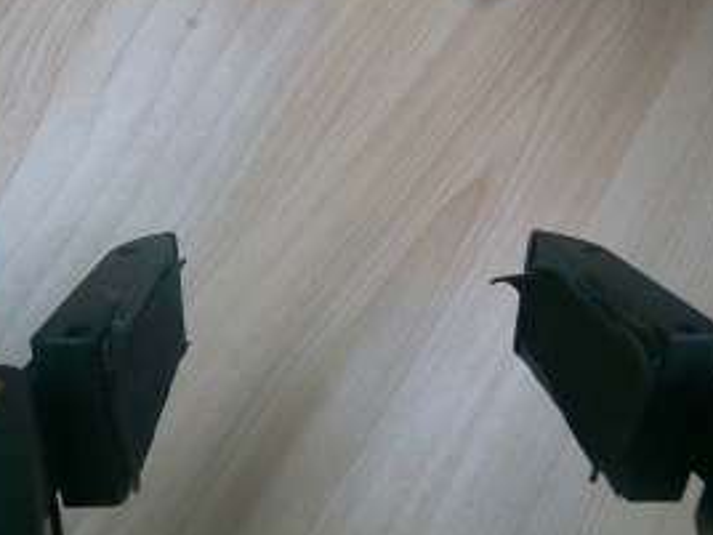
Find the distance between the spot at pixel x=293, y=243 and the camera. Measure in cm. 18.2
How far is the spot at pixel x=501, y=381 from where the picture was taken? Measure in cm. 18.3
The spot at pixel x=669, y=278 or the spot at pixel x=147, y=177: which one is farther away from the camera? spot at pixel x=669, y=278
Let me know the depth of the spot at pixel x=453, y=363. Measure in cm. 18.2
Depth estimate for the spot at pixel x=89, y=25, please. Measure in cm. 18.9
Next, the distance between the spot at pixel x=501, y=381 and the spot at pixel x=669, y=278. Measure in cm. 7.4
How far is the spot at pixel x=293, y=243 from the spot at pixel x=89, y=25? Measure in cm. 10.2
